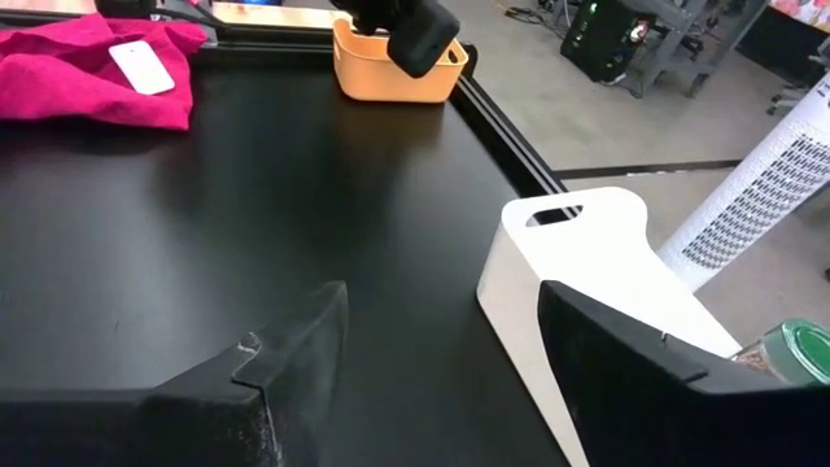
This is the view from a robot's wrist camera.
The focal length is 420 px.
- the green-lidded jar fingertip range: 9 in.
